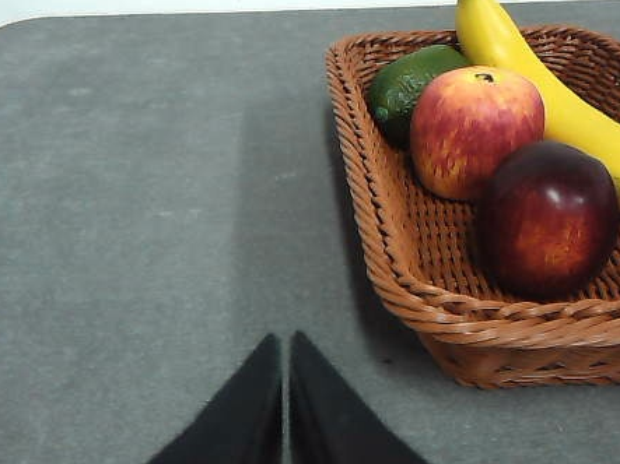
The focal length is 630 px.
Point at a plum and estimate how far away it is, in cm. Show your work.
Pixel: (546, 217)
Opposite edges: (510, 293), (581, 151)
Apparent span = √((581 − 510)² + (293 − 151)²) = 159 px
Real span ≈ 7.0 cm
Distance = focal length × real span ÷ apparent span = 630 × 7.0 ÷ 159 = 27.7 cm
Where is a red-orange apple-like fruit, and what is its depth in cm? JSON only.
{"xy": [475, 129], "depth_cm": 32.3}
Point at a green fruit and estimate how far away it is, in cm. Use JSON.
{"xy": [409, 87], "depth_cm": 38.6}
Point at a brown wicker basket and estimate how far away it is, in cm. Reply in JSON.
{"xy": [445, 298], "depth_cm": 21.8}
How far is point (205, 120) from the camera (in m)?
0.48
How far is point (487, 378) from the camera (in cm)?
25.2
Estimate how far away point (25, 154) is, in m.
0.44
